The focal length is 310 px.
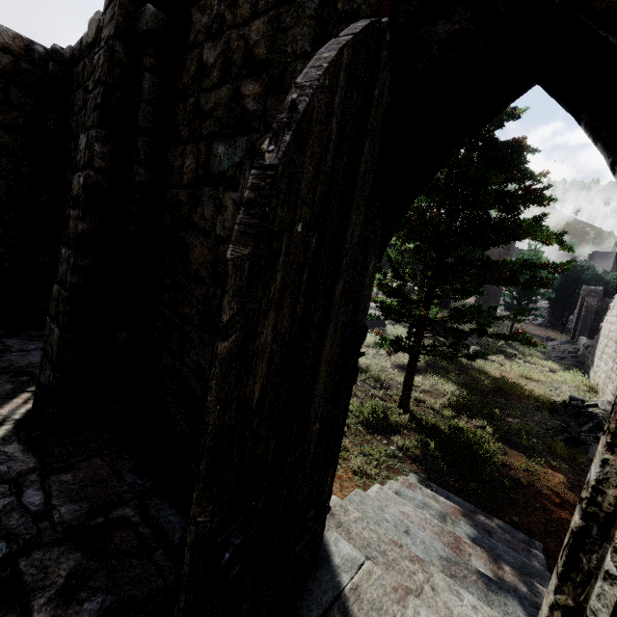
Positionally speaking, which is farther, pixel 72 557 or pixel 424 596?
pixel 424 596

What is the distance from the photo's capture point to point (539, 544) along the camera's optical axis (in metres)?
5.46

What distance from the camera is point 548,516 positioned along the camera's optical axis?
649 cm

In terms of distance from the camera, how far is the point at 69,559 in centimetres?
243

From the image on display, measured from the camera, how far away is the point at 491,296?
35250 mm

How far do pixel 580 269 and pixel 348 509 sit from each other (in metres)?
40.9

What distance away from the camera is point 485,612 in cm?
274

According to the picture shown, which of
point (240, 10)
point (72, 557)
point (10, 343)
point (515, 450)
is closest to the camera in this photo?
point (72, 557)

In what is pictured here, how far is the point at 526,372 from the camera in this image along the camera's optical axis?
16688 millimetres

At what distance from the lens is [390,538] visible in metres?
3.35

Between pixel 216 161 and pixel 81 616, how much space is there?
370 centimetres

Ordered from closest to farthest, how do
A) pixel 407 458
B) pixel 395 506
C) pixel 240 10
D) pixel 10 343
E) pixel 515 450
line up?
pixel 240 10, pixel 395 506, pixel 10 343, pixel 407 458, pixel 515 450

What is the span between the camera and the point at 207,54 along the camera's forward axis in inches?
122

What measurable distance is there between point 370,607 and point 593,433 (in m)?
12.2

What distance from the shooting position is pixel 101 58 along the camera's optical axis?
3.59 metres

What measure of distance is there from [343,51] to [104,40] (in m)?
4.00

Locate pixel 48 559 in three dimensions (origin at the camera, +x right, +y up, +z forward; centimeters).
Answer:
(-202, -195, 240)

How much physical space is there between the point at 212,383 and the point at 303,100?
110 cm

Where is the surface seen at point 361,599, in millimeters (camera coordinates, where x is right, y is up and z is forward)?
(420, -2326, 2469)

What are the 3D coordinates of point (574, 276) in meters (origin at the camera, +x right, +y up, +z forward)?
(27.82, 3.38, 32.31)

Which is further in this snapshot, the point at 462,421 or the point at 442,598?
the point at 462,421

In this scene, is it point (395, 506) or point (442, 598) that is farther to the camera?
point (395, 506)

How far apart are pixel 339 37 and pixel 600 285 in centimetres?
4046
